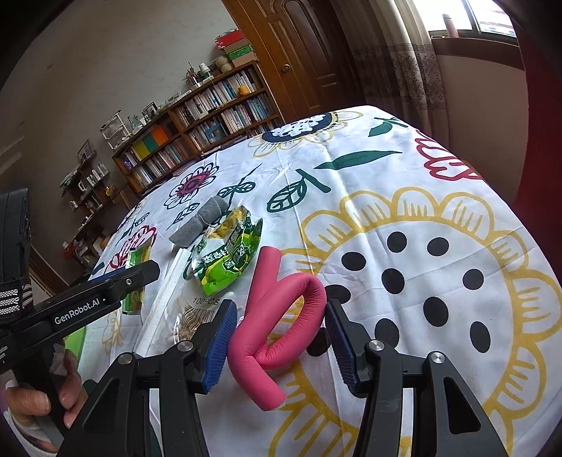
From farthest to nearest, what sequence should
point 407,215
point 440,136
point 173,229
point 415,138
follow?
point 440,136 → point 173,229 → point 415,138 → point 407,215

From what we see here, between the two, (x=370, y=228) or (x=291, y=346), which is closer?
(x=291, y=346)

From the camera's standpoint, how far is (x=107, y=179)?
183.7cm

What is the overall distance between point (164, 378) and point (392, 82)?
1.780m

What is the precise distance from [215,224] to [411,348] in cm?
25.6

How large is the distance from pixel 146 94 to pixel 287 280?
2270mm

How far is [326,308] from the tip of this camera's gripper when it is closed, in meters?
0.028

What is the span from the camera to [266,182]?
288 millimetres

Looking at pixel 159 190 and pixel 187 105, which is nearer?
pixel 159 190

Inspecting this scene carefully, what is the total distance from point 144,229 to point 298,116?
5.850 feet

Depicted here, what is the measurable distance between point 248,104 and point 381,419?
6.249 ft

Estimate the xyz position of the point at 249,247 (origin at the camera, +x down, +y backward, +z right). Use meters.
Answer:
(0.000, -0.202, -0.032)

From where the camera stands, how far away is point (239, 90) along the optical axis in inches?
53.36

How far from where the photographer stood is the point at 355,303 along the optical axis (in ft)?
0.442

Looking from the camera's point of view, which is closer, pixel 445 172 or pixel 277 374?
pixel 277 374

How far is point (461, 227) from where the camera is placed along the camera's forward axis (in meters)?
0.132

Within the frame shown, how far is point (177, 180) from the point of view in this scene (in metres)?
0.499

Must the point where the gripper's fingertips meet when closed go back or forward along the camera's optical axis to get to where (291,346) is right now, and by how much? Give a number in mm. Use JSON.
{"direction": "back", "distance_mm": 26}

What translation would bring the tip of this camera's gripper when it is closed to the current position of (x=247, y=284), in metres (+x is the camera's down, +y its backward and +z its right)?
(-0.005, -0.054, -0.031)

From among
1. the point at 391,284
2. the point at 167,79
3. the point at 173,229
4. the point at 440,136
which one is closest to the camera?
the point at 391,284

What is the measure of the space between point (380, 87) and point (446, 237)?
172.1 cm

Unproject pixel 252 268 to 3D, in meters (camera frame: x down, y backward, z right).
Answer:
(0.019, -0.192, -0.027)

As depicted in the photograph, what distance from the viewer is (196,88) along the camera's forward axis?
1.296m

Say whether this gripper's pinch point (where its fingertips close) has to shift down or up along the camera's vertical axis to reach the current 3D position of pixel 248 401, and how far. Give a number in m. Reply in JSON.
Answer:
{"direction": "down", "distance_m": 0.064}

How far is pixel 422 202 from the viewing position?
16.4 centimetres

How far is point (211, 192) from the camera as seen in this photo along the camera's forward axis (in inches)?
13.59

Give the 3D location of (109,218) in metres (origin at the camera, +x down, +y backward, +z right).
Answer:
(-0.388, -2.195, -2.313)
